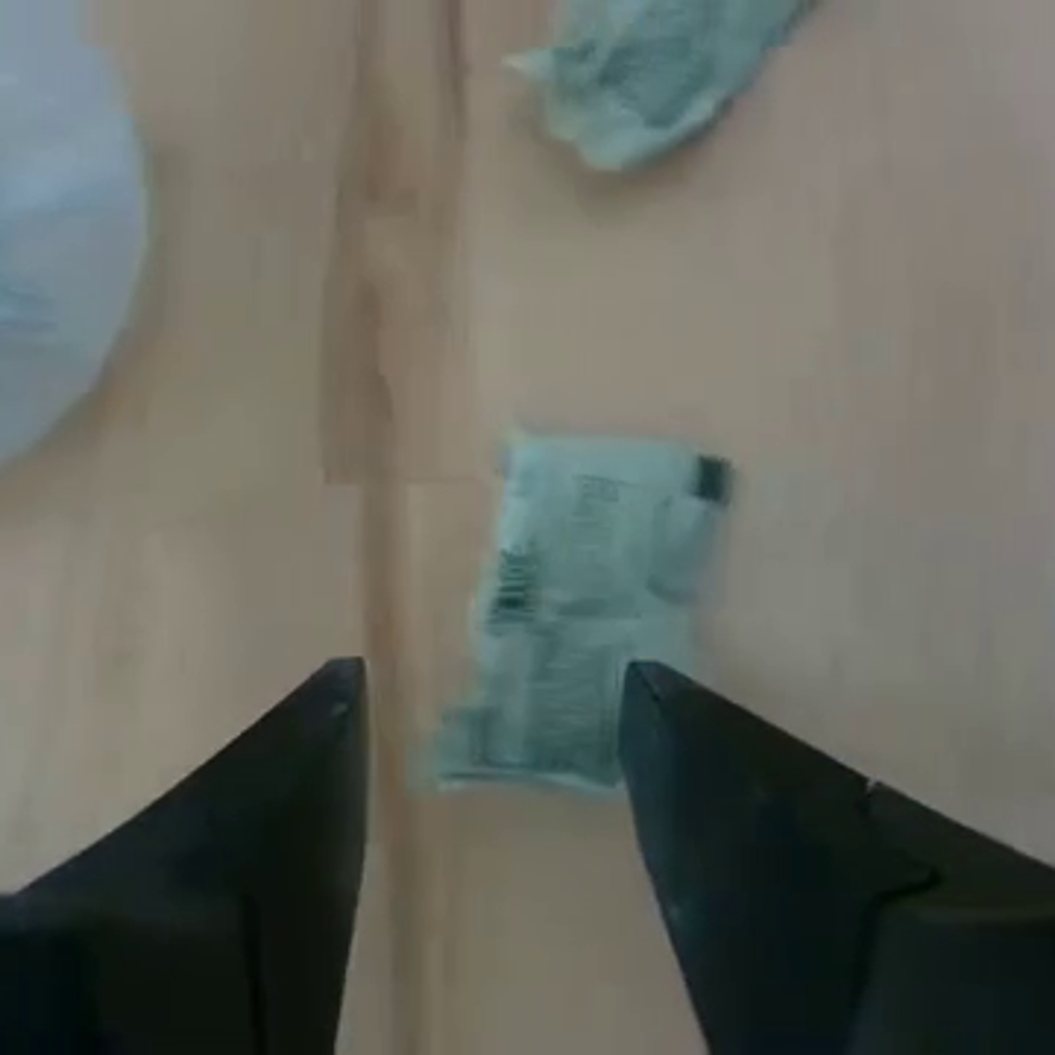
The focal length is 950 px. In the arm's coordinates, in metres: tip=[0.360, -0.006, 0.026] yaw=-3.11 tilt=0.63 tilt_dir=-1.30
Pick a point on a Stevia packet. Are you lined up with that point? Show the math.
Stevia packet: at (575, 611)
Where the gripper would land if lowered vertically: (504, 705)
Gap right in the picture ≈ 0.008 m
Gap up in the picture ≈ 0.012 m
Picture right, in the arm's axes = (cos(yaw), sin(yaw)) = (cos(-3.11), sin(-3.11)) = (-1.000, -0.032)
Picture up, in the arm's axes = (-sin(yaw), cos(yaw)) = (0.032, -1.000)
Move = gap right * picture right + gap up * picture up = 0.008 * (-1.000, -0.032) + 0.012 * (0.032, -1.000) = (-0.008, -0.012) m
New position = tip + move = (0.360, -0.006) + (-0.008, -0.012) = (0.352, -0.018) m
Length of the move = sqrt((-0.008)^2 + (-0.012)^2) = 0.014 m
Lined up (within 0.02 m)? 0.014 < 0.02, so yes
